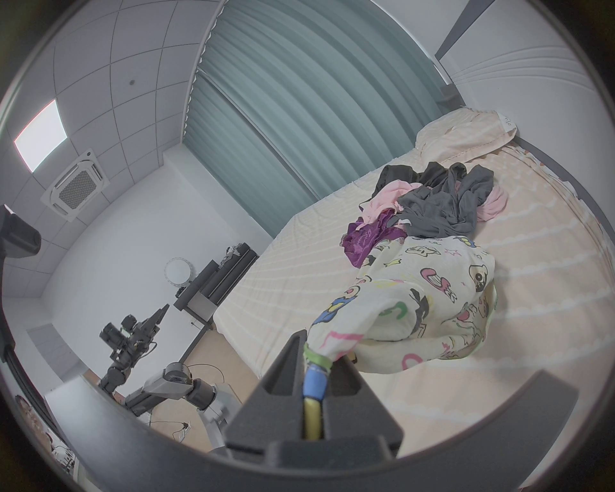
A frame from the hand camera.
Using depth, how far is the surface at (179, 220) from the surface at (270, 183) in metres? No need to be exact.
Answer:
Just about 2.0 m.
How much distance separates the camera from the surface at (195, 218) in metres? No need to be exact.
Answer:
Somewhere near 2.8 m.
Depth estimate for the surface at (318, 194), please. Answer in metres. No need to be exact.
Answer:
Estimated at 2.0 m.
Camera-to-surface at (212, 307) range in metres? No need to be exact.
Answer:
Approximately 2.6 m.
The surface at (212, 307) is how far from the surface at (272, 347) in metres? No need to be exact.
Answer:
I get 2.7 m.
